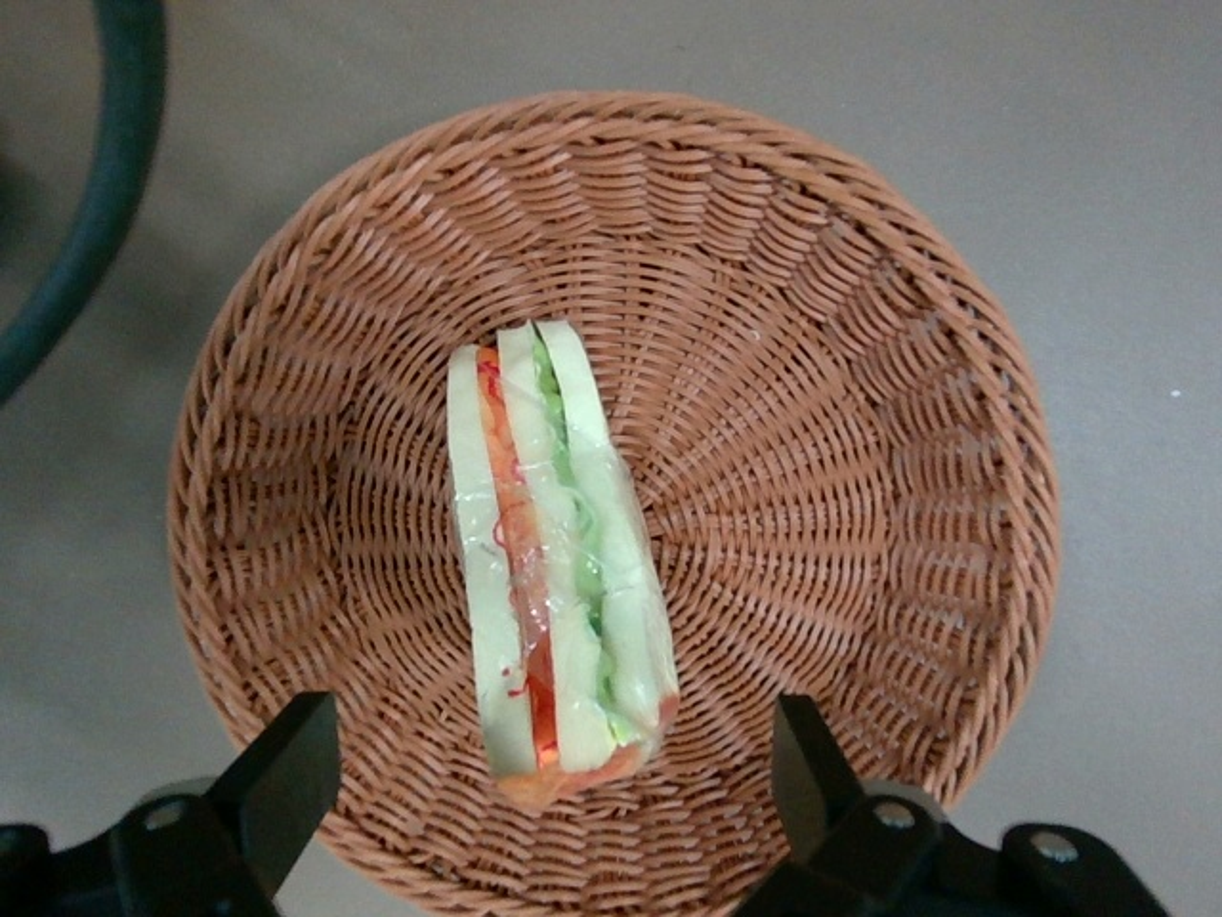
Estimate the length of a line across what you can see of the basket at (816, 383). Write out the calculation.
True span ≈ 28.7 cm
Opposite edges: (170, 504), (1054, 504)
Span in the image = 1054 - 170 = 884 px
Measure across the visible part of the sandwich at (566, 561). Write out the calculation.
True span ≈ 5.2 cm
Opposite edges: (464, 577), (647, 549)
Span in the image = sqrt((647 - 464)^2 + (577 - 549)^2) = 185 px
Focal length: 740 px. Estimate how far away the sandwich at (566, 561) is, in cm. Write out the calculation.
Depth = focal length * true span / span in the image = 740 * 5.2 / 185 = 20.8 cm
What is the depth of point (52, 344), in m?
0.294
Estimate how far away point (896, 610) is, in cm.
27.8
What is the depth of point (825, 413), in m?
0.273
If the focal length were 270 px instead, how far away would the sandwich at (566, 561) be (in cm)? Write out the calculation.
Depth = focal length * true span / span in the image = 270 * 5.2 / 185 = 7.6 cm
